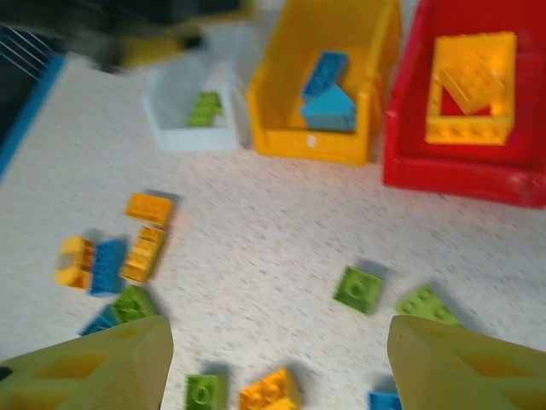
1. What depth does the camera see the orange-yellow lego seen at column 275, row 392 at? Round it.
26 cm.
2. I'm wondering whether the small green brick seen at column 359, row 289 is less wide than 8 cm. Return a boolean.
True
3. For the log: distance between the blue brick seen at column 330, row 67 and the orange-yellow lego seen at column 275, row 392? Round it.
33 cm.
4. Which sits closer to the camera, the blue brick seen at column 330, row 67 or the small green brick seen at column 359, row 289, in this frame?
The small green brick.
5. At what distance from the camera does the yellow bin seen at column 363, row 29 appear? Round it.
37 cm.
